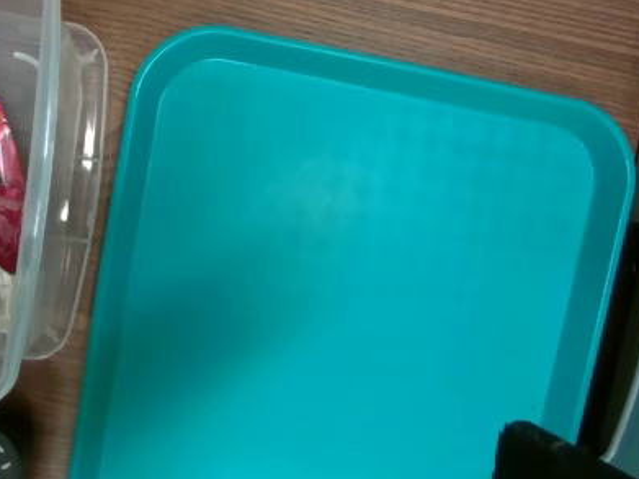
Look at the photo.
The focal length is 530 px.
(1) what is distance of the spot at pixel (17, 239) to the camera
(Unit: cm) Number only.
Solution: 25.9
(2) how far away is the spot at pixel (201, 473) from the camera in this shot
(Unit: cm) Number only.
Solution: 31.7
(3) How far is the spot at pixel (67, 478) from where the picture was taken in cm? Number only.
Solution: 29.2
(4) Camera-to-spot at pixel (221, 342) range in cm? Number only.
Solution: 31.5
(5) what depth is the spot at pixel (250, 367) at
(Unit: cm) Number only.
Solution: 32.0
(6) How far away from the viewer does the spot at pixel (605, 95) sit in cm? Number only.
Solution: 36.0
